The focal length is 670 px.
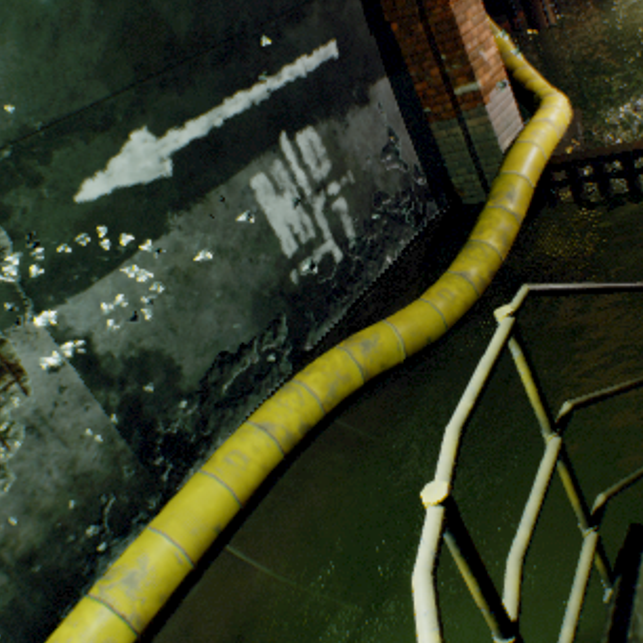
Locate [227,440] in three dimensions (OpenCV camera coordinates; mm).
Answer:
(-632, 815, 4955)

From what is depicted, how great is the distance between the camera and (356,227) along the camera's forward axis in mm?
6322

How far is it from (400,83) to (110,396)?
14.2ft

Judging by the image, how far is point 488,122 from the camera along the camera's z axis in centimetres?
683

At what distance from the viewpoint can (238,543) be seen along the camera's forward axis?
4.80 m

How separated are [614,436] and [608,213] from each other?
332cm

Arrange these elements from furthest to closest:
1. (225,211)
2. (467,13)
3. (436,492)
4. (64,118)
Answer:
(467,13)
(225,211)
(64,118)
(436,492)

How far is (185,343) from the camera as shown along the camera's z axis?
5000 millimetres

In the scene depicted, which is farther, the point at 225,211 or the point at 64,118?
the point at 225,211

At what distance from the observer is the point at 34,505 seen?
4239 millimetres

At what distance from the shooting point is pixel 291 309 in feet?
18.8

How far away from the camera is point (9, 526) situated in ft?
13.6

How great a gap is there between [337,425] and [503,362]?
1.45 metres

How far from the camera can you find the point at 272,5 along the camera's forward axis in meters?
5.38

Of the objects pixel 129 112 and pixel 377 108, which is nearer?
pixel 129 112

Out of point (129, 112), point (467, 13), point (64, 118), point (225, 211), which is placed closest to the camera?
point (64, 118)

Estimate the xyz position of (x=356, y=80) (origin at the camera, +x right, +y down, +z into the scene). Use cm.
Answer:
(36, -234, 630)

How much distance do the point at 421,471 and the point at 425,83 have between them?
161 inches

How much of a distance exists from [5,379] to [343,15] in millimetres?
4273

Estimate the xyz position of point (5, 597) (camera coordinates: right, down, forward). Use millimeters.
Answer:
(-1734, 1514, 4102)

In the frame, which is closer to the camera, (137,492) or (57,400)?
(57,400)

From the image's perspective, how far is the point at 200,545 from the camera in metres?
4.50

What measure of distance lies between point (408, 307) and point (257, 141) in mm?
1904
